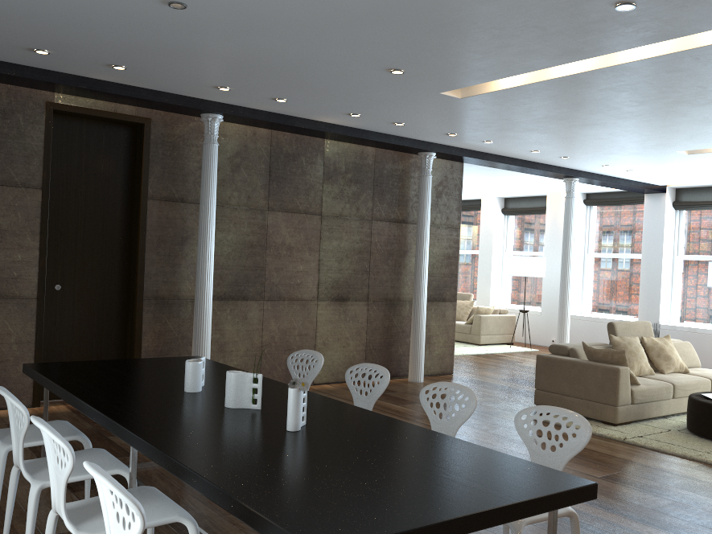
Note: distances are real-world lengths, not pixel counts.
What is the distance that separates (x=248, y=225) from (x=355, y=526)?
6.03 metres

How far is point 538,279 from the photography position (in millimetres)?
14521

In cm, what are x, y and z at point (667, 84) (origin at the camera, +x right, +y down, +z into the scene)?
(245, -144, 562)

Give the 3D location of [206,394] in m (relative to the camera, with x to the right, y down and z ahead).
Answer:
(-0.80, 0.68, 3.82)

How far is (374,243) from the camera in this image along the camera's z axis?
8.87 meters

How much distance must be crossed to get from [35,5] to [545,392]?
5.81 metres

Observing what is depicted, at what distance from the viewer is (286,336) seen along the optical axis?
8.14m

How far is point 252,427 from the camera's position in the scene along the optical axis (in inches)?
123

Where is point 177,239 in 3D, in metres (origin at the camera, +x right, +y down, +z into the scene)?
(-1.83, -0.28, 7.33)

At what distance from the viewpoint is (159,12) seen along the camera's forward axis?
4529 mm

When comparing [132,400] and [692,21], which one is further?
[692,21]

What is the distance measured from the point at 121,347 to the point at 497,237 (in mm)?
9695

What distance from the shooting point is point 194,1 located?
4.30 metres

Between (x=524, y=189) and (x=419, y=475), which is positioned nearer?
(x=419, y=475)

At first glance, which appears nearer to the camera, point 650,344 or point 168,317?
point 168,317

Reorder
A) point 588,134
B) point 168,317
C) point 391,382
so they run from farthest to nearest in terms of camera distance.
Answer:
point 391,382 → point 588,134 → point 168,317

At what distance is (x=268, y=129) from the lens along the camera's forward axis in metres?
7.87

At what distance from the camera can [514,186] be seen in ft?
42.7

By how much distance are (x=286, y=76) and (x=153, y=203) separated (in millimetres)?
2101

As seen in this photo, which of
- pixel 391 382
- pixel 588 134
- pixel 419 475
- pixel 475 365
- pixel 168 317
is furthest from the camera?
pixel 475 365

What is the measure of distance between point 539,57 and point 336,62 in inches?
59.2

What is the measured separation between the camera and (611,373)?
22.5ft

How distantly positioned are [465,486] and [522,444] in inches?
151
